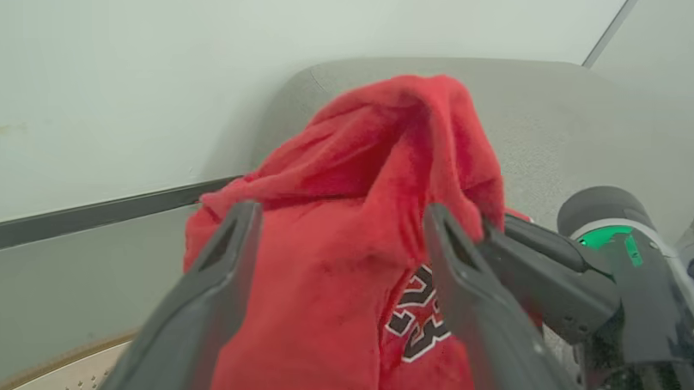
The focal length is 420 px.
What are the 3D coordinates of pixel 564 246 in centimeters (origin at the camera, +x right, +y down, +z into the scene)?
(9.4, 2.2, 17.8)

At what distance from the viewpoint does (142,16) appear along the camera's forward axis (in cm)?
50.4

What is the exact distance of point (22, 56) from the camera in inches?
17.71

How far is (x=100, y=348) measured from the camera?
405mm

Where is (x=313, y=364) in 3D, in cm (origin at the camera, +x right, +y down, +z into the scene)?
(-1.1, 5.9, 14.3)

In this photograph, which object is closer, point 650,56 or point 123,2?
point 123,2

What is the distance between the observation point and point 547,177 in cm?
55.7

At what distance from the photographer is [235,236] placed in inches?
3.81

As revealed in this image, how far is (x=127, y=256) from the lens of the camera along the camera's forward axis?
0.654 metres

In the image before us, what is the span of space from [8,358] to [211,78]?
18.16 inches

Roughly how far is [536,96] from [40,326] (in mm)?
878

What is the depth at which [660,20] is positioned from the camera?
3.629ft

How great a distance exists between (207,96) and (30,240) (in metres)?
0.349

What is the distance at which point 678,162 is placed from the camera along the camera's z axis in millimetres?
774

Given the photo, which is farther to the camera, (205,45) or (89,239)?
(89,239)

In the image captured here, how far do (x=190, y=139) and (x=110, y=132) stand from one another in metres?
0.126

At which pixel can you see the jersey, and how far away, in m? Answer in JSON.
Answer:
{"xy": [344, 156], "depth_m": 0.144}
